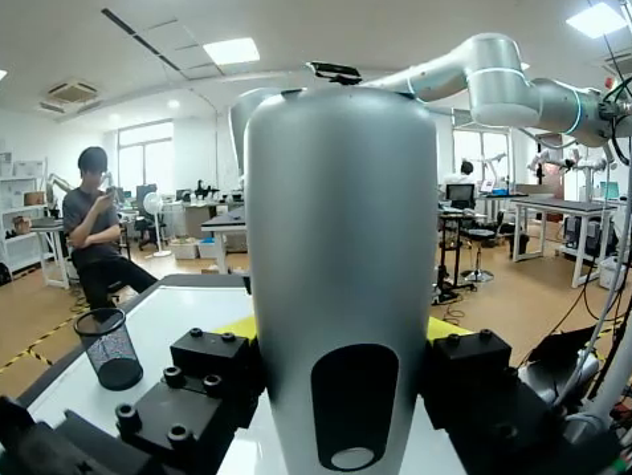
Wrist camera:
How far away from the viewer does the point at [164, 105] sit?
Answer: roughly 13 feet
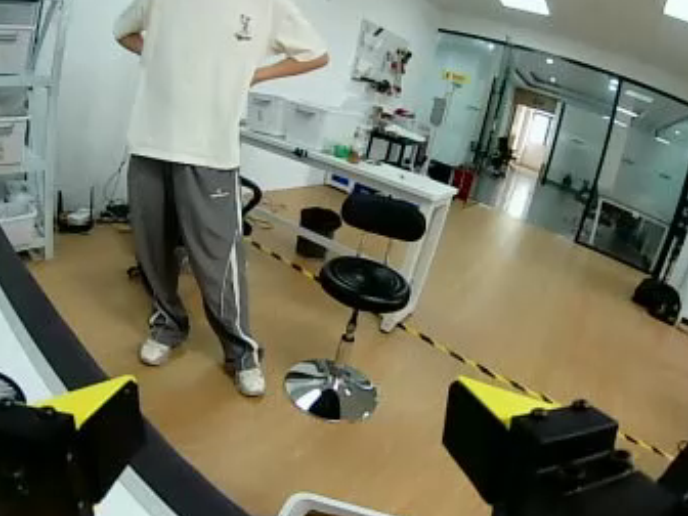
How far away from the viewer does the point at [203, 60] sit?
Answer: roughly 4 feet
